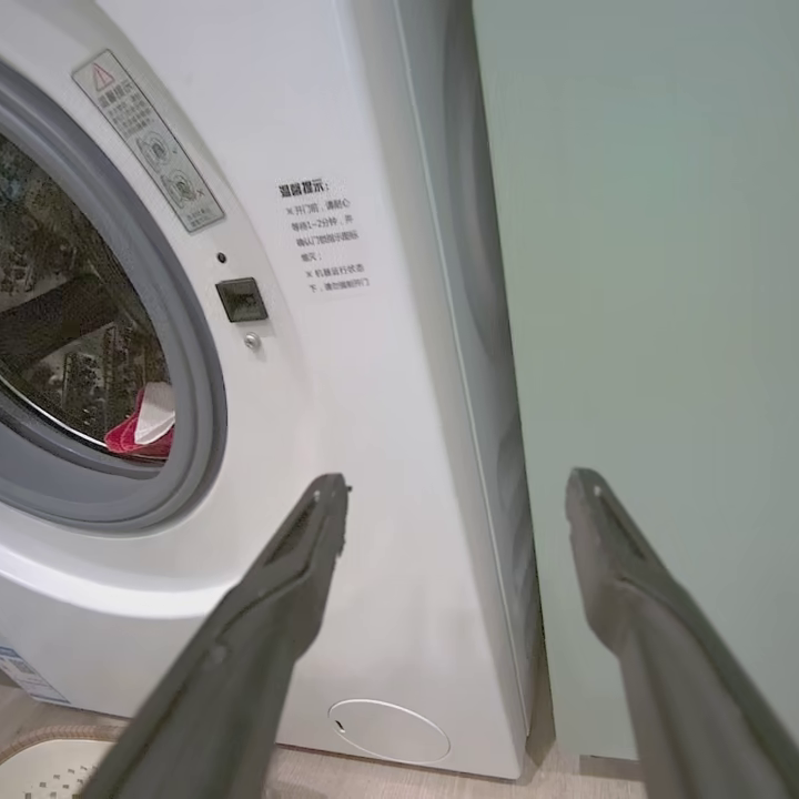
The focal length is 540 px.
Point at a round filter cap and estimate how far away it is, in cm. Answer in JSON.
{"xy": [390, 730], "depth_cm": 45.9}
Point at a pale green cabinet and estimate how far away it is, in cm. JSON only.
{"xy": [797, 390], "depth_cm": 23.0}
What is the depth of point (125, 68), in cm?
22.1
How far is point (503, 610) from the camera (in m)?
0.36
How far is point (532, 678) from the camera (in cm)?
43.4
